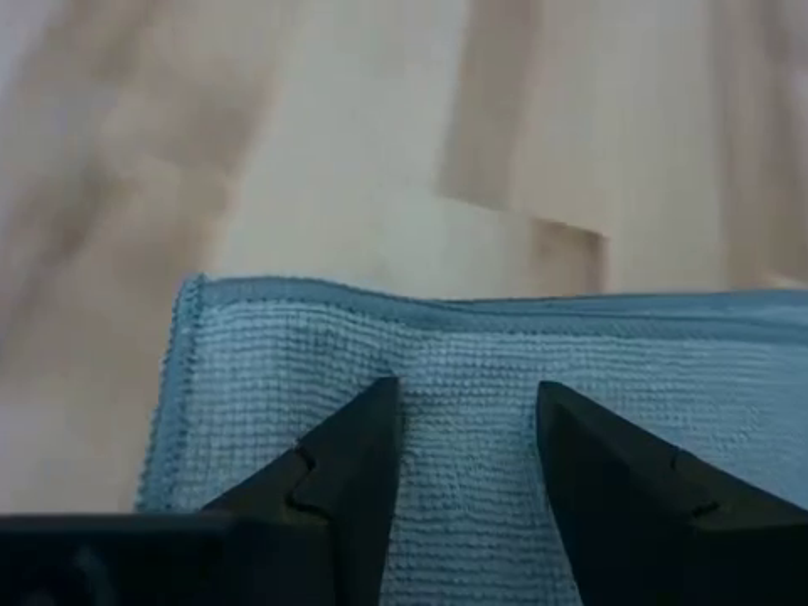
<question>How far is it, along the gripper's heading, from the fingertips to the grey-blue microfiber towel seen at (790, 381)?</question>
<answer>0.7 cm</answer>
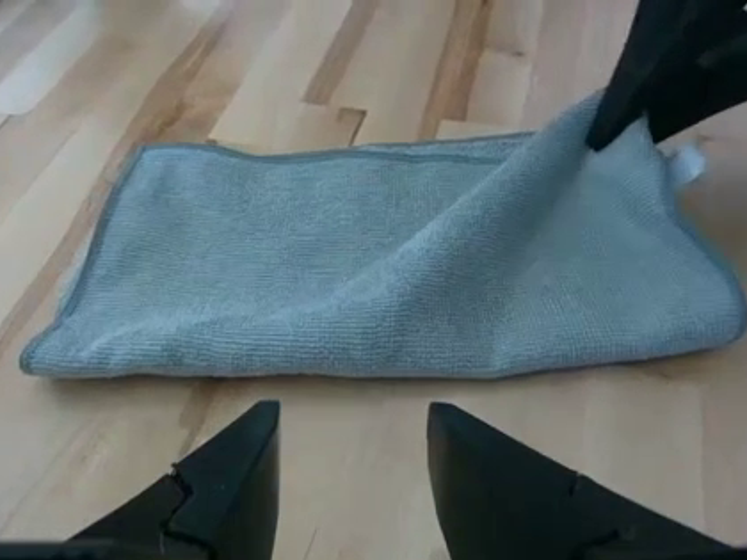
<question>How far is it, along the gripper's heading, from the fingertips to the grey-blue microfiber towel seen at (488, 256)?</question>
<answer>16.6 cm</answer>
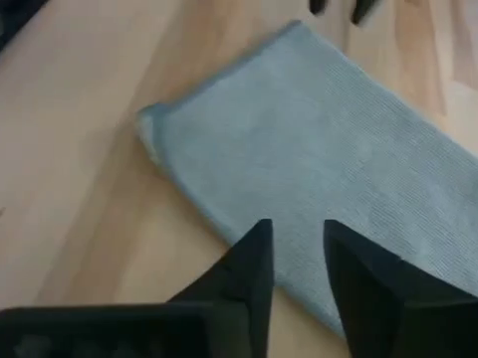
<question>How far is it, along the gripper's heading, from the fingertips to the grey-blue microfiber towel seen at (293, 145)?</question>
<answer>8.8 cm</answer>
